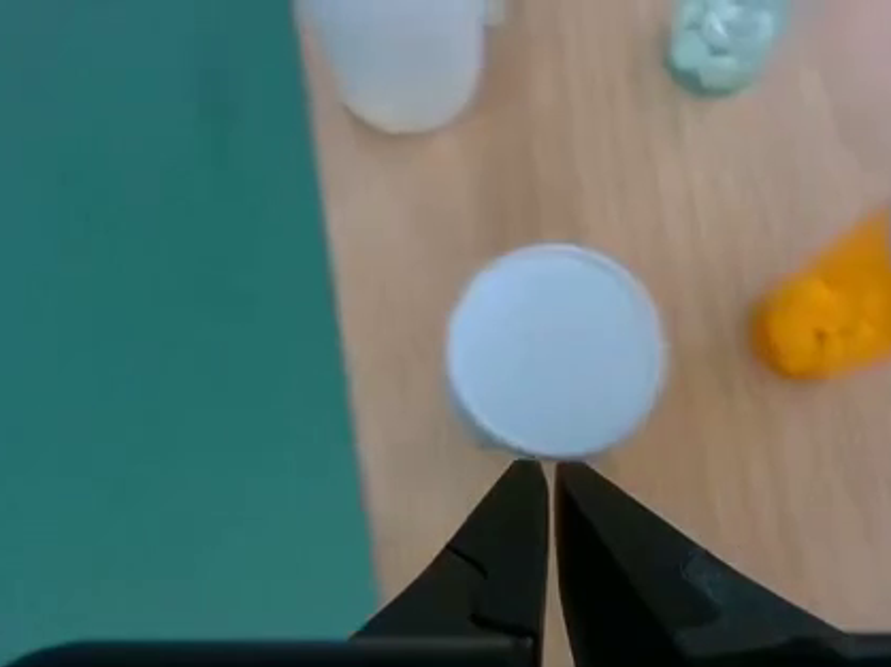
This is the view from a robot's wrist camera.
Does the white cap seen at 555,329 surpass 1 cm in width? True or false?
true
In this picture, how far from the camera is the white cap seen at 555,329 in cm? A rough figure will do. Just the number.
8
